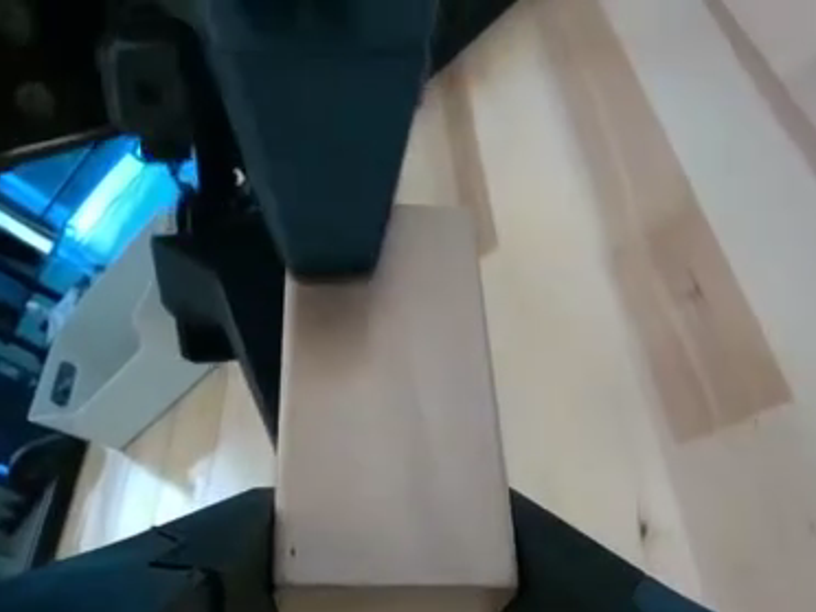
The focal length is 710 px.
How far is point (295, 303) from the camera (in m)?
0.104
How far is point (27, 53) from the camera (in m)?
0.159
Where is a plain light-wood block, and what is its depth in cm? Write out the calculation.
Position in the image: (393, 538)
Edges: (279, 422), (496, 422)
Span in pixels = 496 − 279 = 217 px
True span ≈ 2.8 cm
Distance = focal length × true span ÷ span in pixels = 710 × 2.8 ÷ 217 = 9.2 cm
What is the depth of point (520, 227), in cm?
36.4
